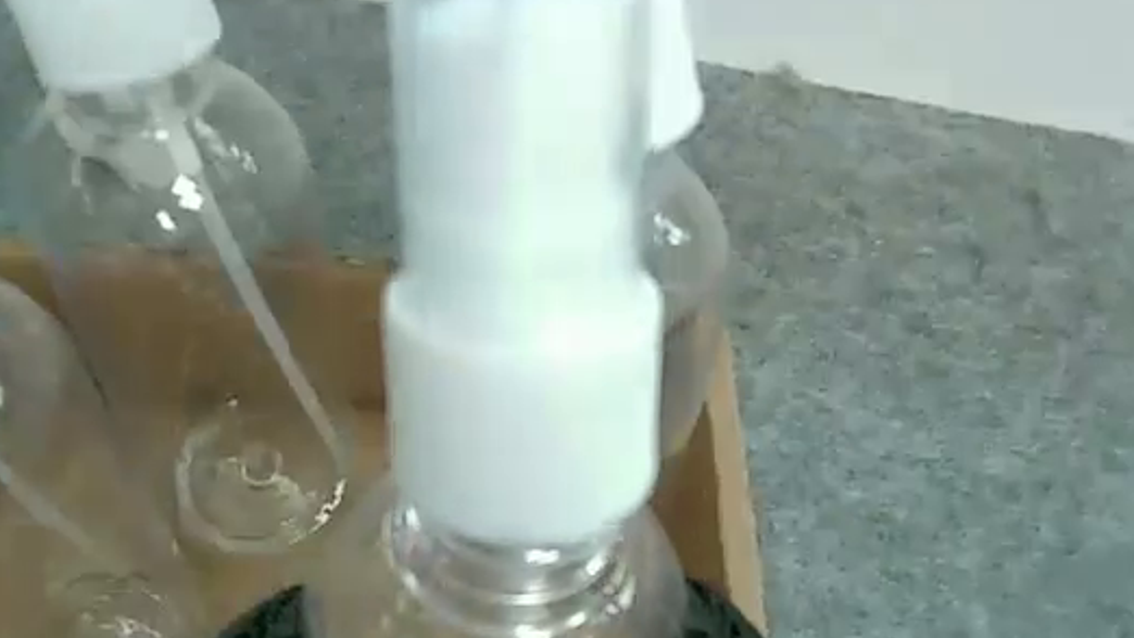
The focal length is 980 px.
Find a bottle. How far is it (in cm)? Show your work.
Location: (166, 176)
Opposite edges: (39, 243), (314, 191)
Apparent size = √((314 - 39)² + (243 - 191)²) = 280 px
Real size ≈ 4.0 cm
Distance from the camera = focal length × real size / apparent size = 980 × 4.0 / 280 = 14.0 cm
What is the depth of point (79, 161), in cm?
12.7
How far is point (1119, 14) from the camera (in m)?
0.266
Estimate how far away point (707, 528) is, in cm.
17.2
